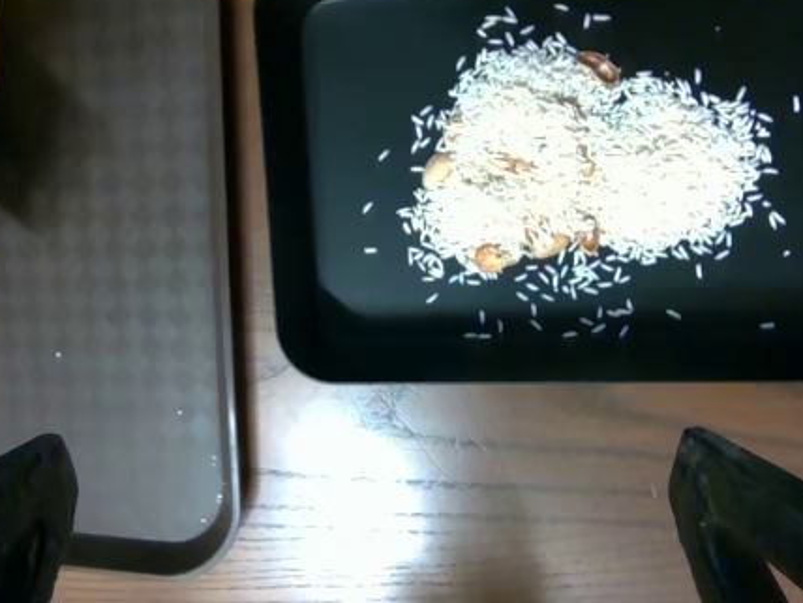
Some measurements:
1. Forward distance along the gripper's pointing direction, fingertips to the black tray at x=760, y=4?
Approx. 20.7cm
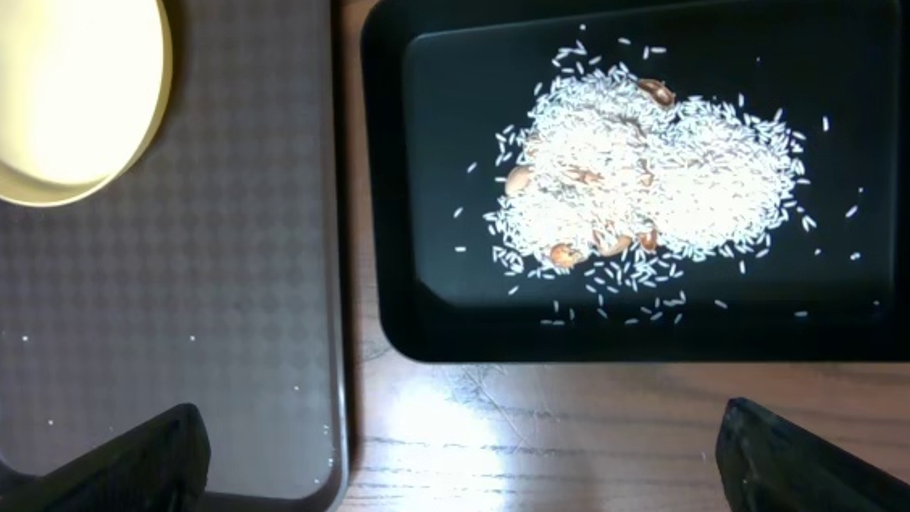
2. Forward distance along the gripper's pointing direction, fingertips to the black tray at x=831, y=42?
Approx. 20.5cm
